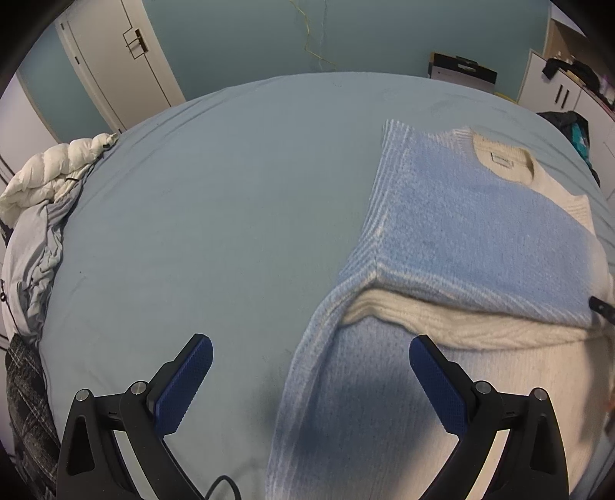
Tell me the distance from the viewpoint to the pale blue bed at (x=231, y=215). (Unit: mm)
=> Looking through the camera, the pale blue bed at (x=231, y=215) is about 291 millimeters away.
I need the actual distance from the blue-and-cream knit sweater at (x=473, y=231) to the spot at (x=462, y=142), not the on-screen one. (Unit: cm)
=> A straight line from the blue-and-cream knit sweater at (x=473, y=231) to the spot at (x=462, y=142) would be 20.6 centimeters long.
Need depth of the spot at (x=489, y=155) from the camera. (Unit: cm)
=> Relative to the camera, the spot at (x=489, y=155) sits at a depth of 28.2 centimeters.
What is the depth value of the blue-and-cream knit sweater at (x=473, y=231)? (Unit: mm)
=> Seen from the camera, the blue-and-cream knit sweater at (x=473, y=231) lies at a depth of 194 millimeters.
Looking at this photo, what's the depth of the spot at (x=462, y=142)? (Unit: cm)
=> The z-distance from the camera to the spot at (x=462, y=142) is 28.6 centimeters.
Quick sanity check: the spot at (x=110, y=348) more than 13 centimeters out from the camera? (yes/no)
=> Yes
